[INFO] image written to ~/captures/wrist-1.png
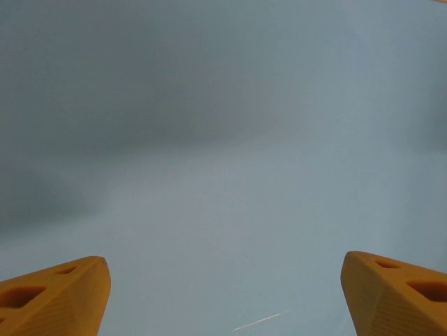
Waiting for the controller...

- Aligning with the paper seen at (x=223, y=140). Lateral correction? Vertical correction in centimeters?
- Right 0.0 cm, up 2.3 cm
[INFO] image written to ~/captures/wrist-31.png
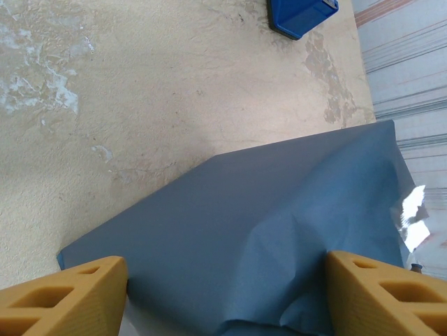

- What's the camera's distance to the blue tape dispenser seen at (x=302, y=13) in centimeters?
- Approx. 31.9 cm
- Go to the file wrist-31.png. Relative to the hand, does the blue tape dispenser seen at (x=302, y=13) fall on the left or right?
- Right
